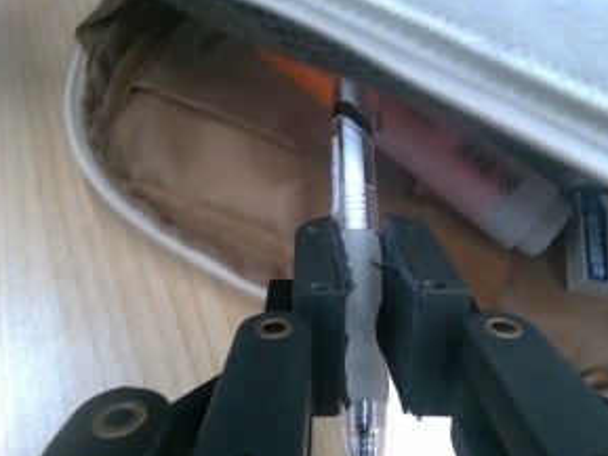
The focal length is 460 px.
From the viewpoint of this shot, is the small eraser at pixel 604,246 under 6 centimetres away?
No.
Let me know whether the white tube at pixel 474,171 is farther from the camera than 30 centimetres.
No.
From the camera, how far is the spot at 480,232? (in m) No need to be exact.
Roughly 0.14 metres from the viewpoint.
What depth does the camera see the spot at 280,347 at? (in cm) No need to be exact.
6 centimetres.
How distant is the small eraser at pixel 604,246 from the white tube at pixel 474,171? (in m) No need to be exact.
I get 0.04 metres.
